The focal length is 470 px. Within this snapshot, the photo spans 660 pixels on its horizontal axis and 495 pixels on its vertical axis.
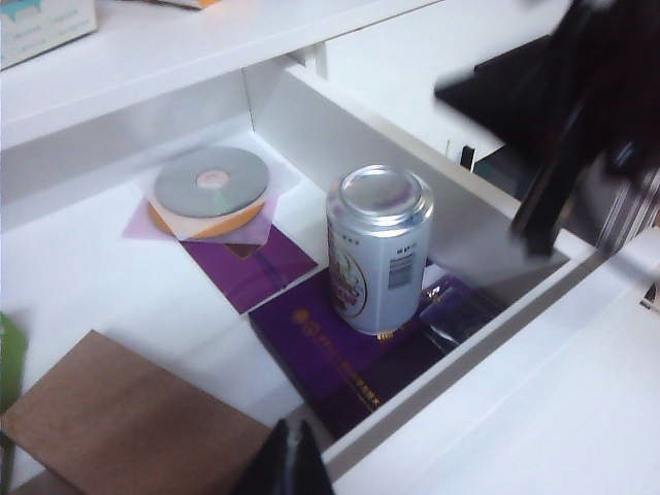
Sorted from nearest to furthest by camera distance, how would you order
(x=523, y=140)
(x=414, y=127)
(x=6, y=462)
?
1. (x=523, y=140)
2. (x=6, y=462)
3. (x=414, y=127)

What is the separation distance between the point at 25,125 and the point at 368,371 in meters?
0.288

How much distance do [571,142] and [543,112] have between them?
23 mm

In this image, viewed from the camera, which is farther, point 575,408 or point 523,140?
point 575,408

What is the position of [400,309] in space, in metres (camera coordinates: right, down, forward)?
(0.042, 0.041, 0.314)

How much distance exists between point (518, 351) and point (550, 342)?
0.052ft

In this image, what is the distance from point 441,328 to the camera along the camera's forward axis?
33.6cm

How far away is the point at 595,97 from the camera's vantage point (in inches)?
7.84

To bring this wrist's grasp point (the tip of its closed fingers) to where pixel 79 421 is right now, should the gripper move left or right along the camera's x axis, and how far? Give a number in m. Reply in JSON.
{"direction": "left", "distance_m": 0.153}

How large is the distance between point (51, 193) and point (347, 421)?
1.240ft

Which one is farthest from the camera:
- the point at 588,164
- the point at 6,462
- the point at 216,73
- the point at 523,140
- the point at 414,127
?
the point at 414,127

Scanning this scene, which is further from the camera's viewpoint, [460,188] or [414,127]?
[414,127]

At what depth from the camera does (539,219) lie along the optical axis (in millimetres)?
210

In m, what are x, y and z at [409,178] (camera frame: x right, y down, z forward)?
(0.043, -0.042, 0.281)

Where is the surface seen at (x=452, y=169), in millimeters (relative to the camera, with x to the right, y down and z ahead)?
(81, -57, 336)

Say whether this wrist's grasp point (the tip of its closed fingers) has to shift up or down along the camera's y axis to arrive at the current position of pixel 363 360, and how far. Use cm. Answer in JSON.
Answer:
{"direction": "down", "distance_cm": 3.9}

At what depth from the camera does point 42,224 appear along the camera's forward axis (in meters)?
0.469

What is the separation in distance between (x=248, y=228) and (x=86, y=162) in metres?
0.180

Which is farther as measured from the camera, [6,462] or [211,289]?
[211,289]

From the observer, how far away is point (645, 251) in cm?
25.6

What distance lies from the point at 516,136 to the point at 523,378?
12.2 cm

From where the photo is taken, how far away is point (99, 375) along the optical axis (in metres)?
0.316

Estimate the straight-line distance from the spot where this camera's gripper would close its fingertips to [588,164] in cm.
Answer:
17.5

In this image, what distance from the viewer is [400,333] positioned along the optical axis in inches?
13.19

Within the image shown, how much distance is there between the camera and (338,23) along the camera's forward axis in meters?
0.434

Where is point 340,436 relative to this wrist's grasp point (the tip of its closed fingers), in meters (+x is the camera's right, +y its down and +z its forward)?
(0.010, 0.079, 0.197)

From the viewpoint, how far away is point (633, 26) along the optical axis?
19.6 cm
